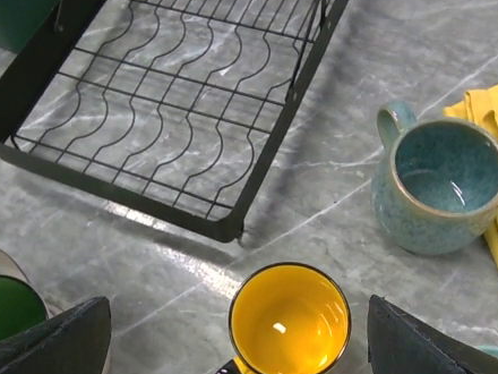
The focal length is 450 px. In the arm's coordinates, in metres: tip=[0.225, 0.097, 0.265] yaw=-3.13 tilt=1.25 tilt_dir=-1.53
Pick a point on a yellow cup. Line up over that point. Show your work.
Yellow cup: at (290, 317)
Going straight down, the gripper lands at: (273, 369)
Offset right in the image ≈ 0.011 m
Offset up in the image ≈ 0.054 m
Image right, in the arm's axes = (cos(yaw), sin(yaw)) = (cos(-3.13), sin(-3.13)) = (-1.000, -0.012)
Image up, in the arm's axes = (-sin(yaw), cos(yaw)) = (0.012, -1.000)
Move = offset right · image right + offset up · image up = 0.011 · (-1.000, -0.012) + 0.054 · (0.012, -1.000) = (-0.010, -0.054) m
Target = tip + move = (0.225, 0.097) + (-0.010, -0.054) = (0.215, 0.043) m
Distance to move = √((-0.010)² + (-0.054)²) = 0.055 m
Lined up to begin with (within 0.02 m)? 0.055 ≥ 0.02, so no
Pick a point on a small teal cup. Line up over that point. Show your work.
Small teal cup: at (440, 180)
Going straight down, the gripper lands at: (273, 369)
Offset right in the image ≈ 0.157 m
Offset up in the image ≈ 0.180 m
Image right, in the arm's axes = (cos(yaw), sin(yaw)) = (cos(-3.13), sin(-3.13)) = (-1.000, -0.012)
Image up, in the arm's axes = (-sin(yaw), cos(yaw)) = (0.012, -1.000)
Move = offset right · image right + offset up · image up = 0.157 · (-1.000, -0.012) + 0.180 · (0.012, -1.000) = (-0.155, -0.182) m
Target = tip + move = (0.225, 0.097) + (-0.155, -0.182) = (0.070, -0.085) m
Distance to move = √((-0.155)² + (-0.182)²) = 0.239 m
Lined up to begin with (within 0.02 m)? 0.239 ≥ 0.02, so no
